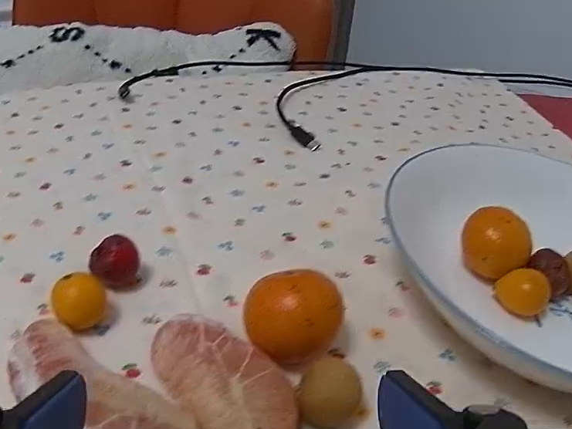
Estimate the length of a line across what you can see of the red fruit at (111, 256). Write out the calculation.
Physical span ≈ 2.4 cm
Edges: (97, 245), (136, 277)
Span in pixels = √((136 - 97)² + (277 - 245)²) = 50 px
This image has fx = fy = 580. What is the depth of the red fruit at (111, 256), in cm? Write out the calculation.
Distance = focal length · physical span / span in pixels = 580 · 2.4 / 50 = 27.8 cm
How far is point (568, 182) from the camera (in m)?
0.333
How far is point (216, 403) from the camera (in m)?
0.209
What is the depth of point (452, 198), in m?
0.324
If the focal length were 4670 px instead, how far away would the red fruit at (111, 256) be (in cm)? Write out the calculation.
Distance = focal length · physical span / span in pixels = 4670 · 2.4 / 50 = 224.2 cm
